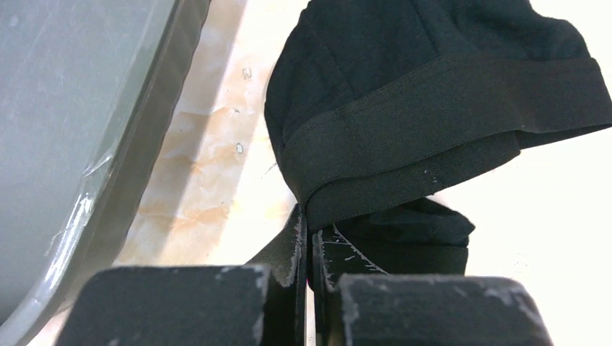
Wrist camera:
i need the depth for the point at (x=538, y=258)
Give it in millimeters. 168
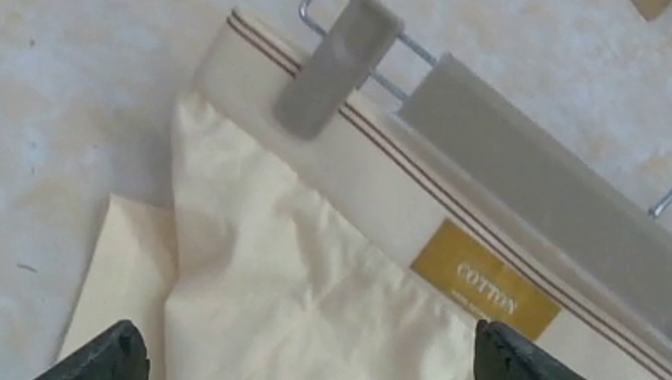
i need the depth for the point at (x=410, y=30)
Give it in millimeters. 452
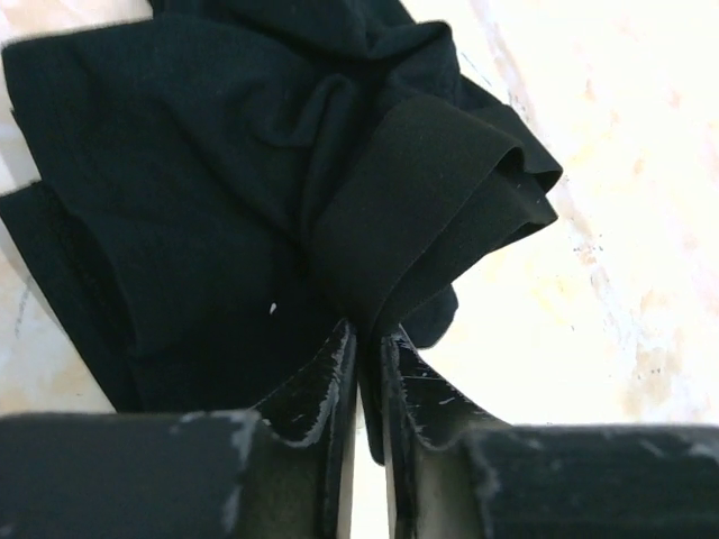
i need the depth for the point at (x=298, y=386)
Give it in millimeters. 93
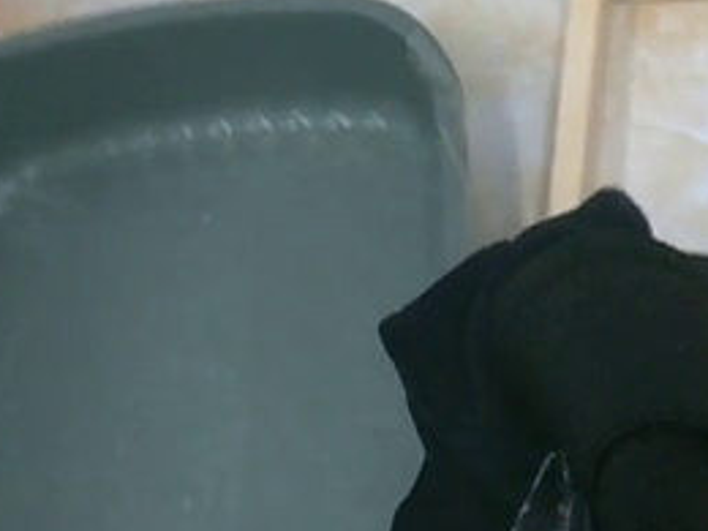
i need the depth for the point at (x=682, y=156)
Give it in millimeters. 444
